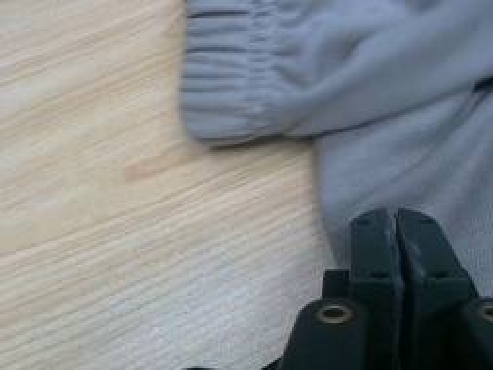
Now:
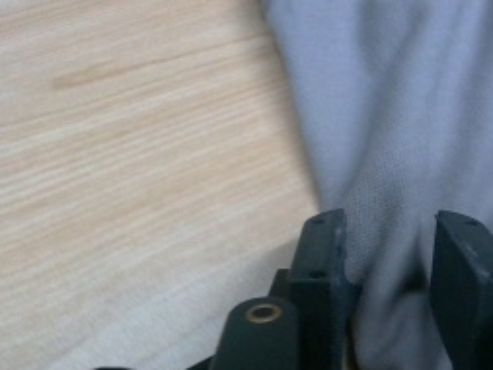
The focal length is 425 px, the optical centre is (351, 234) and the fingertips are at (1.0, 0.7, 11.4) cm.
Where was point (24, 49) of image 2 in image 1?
[96, 130]
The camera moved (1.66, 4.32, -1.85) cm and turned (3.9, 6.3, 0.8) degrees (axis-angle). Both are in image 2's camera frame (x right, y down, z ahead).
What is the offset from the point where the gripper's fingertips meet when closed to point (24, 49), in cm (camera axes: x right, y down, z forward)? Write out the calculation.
Same point in image 1: (96, 130)
Lens distortion: small
With the camera's turn undone = (96, 130) rotated by (-3.9, -6.3, -0.8) degrees = (31, 158)
Shift in y = 158 − 49 = 109 px
Pixels from centre = 158 − 234 = -76 px
Depth = (focal length × move down − pixels from centre × move ahead) ÷ shift = (425 × 4.32 − (-76) × (-1.85)) ÷ 109 = (1836 − 140.6) ÷ 109 = 1695.4 ÷ 109 = 15.6 cm
Right of the camera = (x − centre x) × depth ÷ focal length = (24 − 351) × 15.6 ÷ 425 = -12.0 cm
Down from the camera = (y − centre y) × depth ÷ focal length = (49 − 234) × 15.6 ÷ 425 = -6.8 cm
Offset = (right, down, depth) − fingertips = (-12.0, -6.8, 15.6) − (1.0, 0.7, 11.4) = (-13.0, -7.5, 4.2) cm
If I closed now, would that point be between the fingertips? no
